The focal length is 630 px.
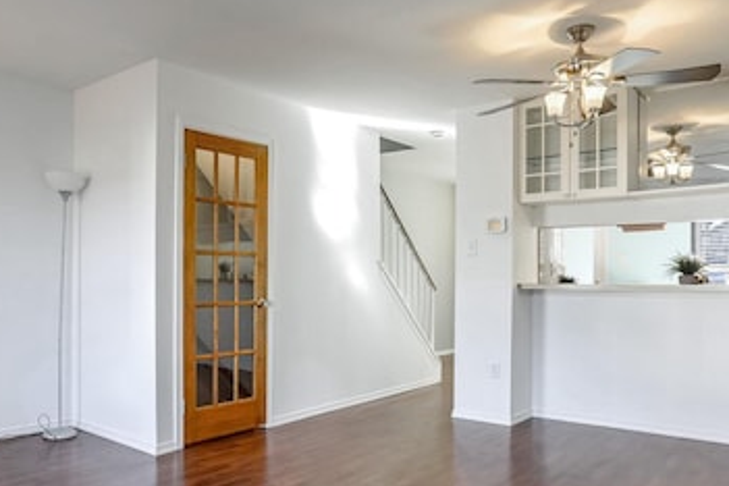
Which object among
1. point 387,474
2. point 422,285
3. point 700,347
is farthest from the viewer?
point 422,285

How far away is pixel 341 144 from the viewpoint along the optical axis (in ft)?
18.4

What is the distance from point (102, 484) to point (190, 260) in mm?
1547

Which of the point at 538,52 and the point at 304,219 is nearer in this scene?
the point at 538,52

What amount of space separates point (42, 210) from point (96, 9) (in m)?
1.85

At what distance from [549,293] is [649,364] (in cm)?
88

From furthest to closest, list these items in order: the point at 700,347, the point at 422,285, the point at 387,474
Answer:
the point at 422,285, the point at 700,347, the point at 387,474

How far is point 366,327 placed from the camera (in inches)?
228

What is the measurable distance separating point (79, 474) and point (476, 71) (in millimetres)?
3577

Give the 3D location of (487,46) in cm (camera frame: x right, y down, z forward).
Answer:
(71, -117, 390)

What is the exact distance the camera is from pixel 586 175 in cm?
491

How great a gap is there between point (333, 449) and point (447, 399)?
192cm

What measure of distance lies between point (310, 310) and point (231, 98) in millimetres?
1797

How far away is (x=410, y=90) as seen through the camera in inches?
189

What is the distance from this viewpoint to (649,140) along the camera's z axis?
192 inches

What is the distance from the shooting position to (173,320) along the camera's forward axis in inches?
161

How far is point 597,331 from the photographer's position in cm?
506

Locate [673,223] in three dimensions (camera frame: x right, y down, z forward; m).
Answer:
(2.22, -0.13, 4.83)

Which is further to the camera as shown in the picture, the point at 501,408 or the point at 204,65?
the point at 501,408

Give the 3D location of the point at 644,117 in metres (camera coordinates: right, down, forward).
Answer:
(2.02, -0.91, 4.87)

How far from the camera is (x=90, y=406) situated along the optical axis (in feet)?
14.6

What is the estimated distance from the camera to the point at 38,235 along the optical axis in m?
4.45
